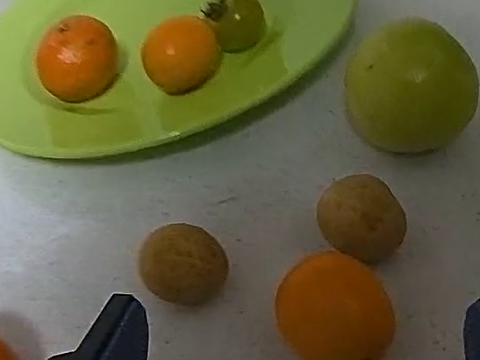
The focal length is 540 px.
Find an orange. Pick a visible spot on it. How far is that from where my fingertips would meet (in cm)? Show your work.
Where the fingertips would meet: at (304, 303), depth ≈ 13.1 cm
Orange: at (333, 305), depth ≈ 13.7 cm
Ahead = object depth - fingertip depth = 13.7 - 13.1 = 0.6 cm
Right of the fingertips ≈ 0.8 cm
Down from the fingertips ≈ 0.2 cm
Straight-line distance = √(ahead² + right² + down²) = √(0.6² + 0.8² + 0.2²) = 1.0 cm
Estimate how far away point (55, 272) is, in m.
0.18
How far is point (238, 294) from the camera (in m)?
0.17
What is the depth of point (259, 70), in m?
0.23
